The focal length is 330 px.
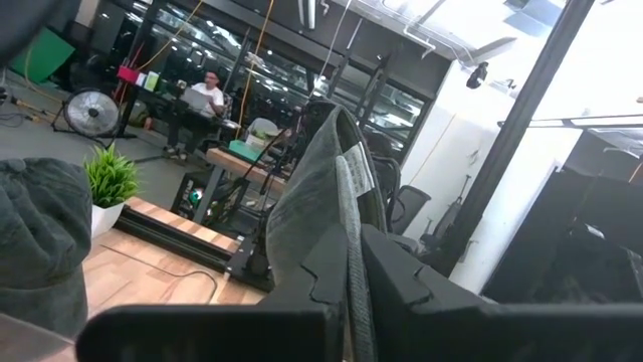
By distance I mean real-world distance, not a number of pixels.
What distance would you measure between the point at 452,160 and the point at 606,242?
7.719 ft

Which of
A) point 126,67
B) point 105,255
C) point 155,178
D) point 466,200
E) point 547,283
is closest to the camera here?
point 105,255

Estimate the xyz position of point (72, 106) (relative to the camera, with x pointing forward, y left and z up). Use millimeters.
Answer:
(3519, 2744, 855)

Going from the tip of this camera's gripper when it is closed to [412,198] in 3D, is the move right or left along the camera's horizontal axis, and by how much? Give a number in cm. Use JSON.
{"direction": "right", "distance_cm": 67.5}

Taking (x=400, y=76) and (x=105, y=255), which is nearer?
(x=105, y=255)

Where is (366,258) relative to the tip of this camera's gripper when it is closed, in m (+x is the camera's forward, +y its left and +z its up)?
(-0.022, -0.001, -0.001)

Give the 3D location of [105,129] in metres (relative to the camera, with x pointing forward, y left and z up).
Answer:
(3.631, 2.452, 0.620)

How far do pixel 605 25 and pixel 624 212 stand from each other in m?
1.730

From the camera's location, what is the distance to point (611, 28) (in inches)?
106.68

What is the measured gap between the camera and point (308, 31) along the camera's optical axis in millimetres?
4281

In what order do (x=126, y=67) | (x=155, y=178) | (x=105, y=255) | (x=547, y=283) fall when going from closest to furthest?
1. (x=105, y=255)
2. (x=547, y=283)
3. (x=155, y=178)
4. (x=126, y=67)

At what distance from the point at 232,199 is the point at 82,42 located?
3236 mm

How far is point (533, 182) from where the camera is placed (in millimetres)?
3174

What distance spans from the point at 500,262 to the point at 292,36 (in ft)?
11.897

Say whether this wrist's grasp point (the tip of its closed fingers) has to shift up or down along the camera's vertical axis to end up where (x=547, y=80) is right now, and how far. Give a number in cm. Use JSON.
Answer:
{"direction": "up", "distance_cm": 22.8}

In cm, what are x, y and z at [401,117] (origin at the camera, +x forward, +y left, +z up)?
(438.1, -104.7, 90.3)

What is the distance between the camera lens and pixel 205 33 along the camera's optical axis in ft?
13.811

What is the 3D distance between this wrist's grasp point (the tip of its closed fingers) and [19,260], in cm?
36.5

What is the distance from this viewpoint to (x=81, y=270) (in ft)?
1.365

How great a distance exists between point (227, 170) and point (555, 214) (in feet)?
8.641

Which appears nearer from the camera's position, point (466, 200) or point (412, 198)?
point (466, 200)

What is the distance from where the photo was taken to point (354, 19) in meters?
4.289

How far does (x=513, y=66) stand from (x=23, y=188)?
4.803 m

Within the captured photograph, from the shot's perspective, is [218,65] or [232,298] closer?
[232,298]

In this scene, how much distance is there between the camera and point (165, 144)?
4517 millimetres

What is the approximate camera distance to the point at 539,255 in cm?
264.6

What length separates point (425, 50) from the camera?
432.1cm
